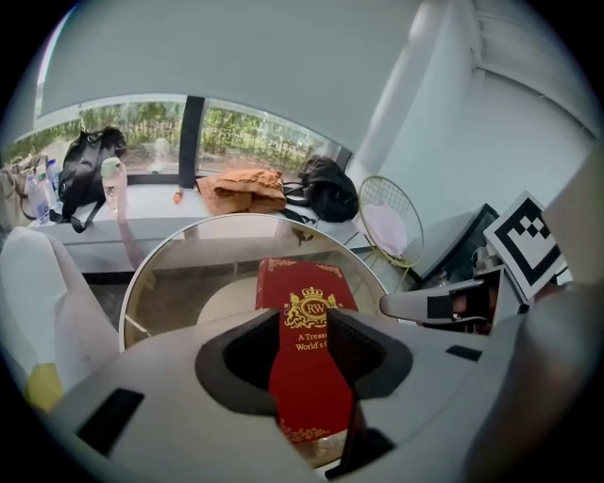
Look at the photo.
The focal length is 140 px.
what is distance of the spot at (395, 186) to the camera
Report lengths in centimeters. Number only.
79.7
what is distance of the spot at (313, 219) to the camera
Report lengths in centimeters. Number only.
67.9
what is distance of the spot at (358, 270) to the camera
Report lengths in centimeters. Number only.
44.8
what is distance of the spot at (294, 142) to the camera
Report lengths in centimeters. Number only.
80.2
what is distance of the spot at (251, 142) to the camera
Report lengths in centimeters. Number only.
69.4
